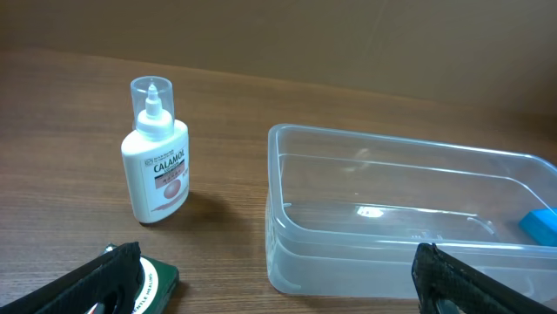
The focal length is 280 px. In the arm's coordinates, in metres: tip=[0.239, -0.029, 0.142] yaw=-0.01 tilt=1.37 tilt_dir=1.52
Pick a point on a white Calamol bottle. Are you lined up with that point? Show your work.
White Calamol bottle: at (155, 152)
Where the gripper would land if lowered vertically: below the image
Offset right in the image ≈ -0.088 m
Offset up in the image ≈ 0.127 m
Image right, in the arm's axes = (cos(yaw), sin(yaw)) = (cos(-0.01), sin(-0.01)) = (1.000, -0.010)
Image up, in the arm's axes = (-sin(yaw), cos(yaw)) = (0.010, 1.000)
Move = offset right × image right + offset up × image up = -0.088 × (1.000, -0.010) + 0.127 × (0.010, 1.000) = (-0.087, 0.128) m
New position = tip + move = (0.239, -0.029) + (-0.087, 0.128) = (0.152, 0.099) m
Length of the move = √((-0.087)² + 0.128²) = 0.155 m
Lined up (within 0.02 m)? 0.155 ≥ 0.02, so no
